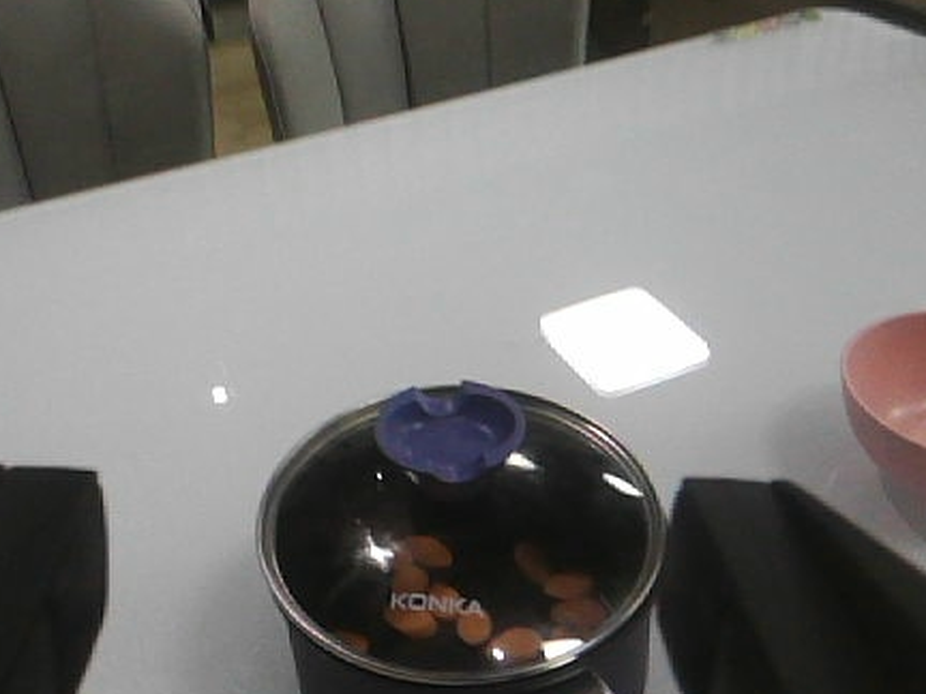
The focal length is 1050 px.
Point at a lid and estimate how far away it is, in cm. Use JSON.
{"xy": [459, 534], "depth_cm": 43.1}
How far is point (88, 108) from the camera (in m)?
1.36
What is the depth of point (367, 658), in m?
0.39
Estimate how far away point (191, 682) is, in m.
0.50
